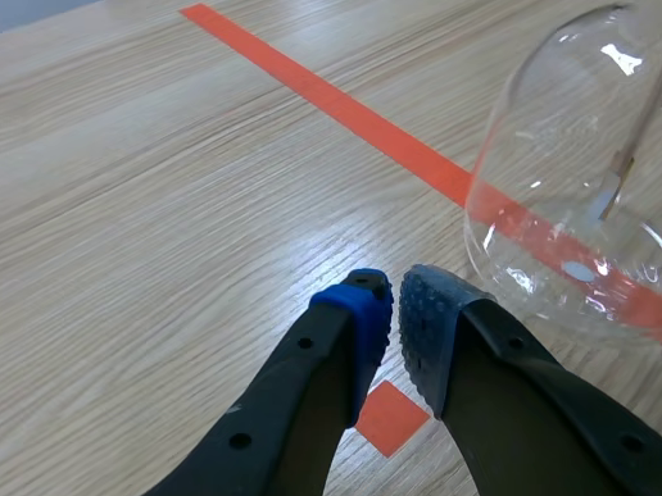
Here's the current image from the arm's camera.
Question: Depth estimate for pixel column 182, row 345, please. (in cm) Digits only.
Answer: 18.6

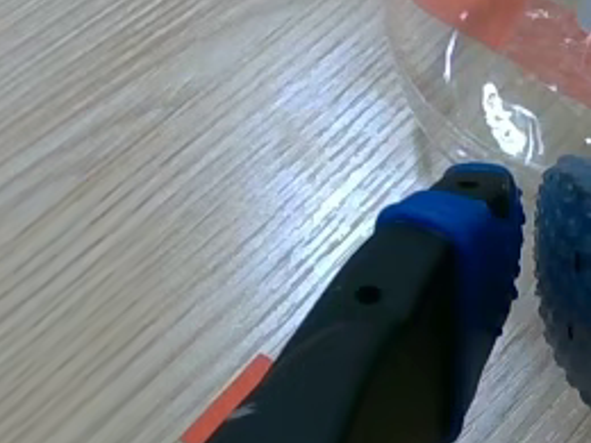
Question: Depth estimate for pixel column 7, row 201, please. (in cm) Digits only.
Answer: 19.7

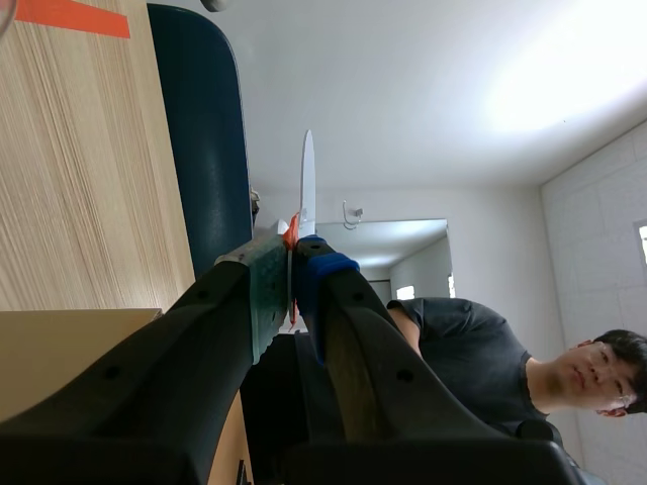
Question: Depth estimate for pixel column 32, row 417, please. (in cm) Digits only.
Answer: 5.5

